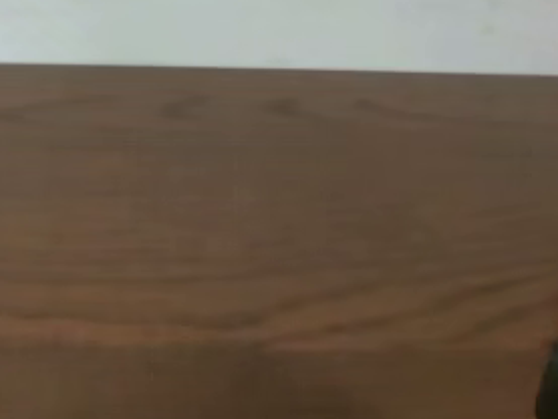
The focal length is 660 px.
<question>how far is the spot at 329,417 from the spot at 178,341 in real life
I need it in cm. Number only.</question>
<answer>8.1</answer>
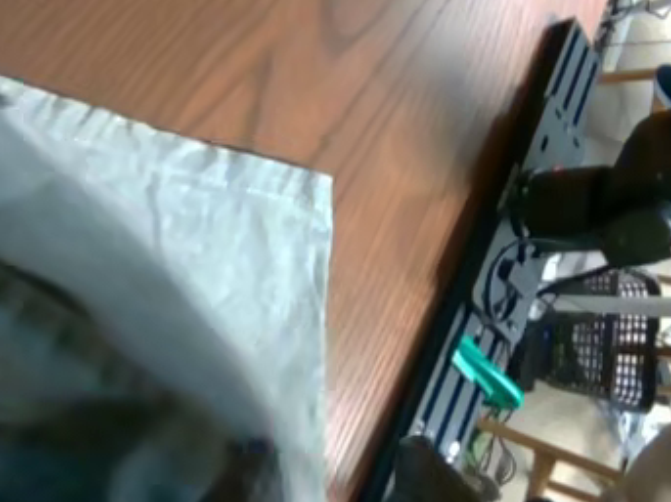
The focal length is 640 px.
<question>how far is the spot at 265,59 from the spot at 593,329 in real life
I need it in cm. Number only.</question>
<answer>178.2</answer>
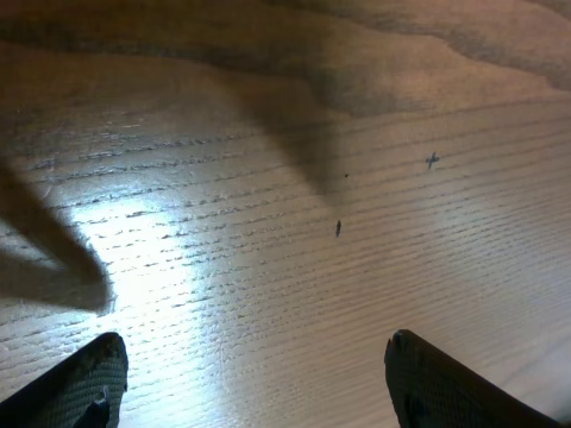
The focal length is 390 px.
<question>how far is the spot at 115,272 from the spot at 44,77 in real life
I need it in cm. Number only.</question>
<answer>4.9</answer>
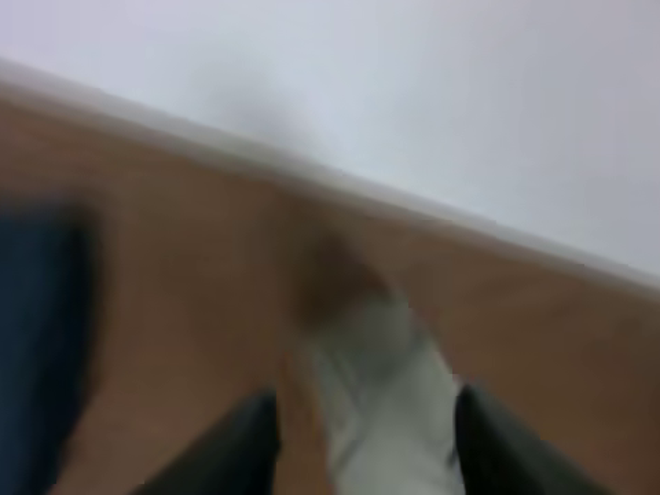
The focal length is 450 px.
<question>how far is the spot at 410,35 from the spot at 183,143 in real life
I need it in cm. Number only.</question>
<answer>31.1</answer>
